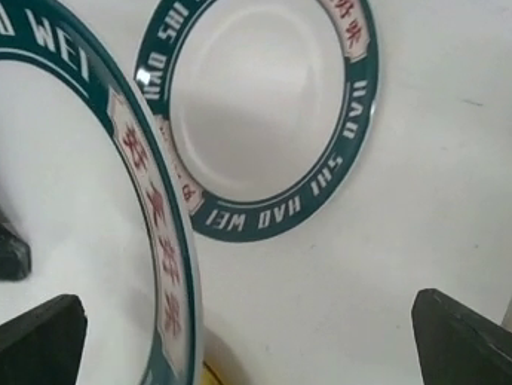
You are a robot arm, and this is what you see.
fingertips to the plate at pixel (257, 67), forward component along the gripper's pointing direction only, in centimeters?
21.7 cm

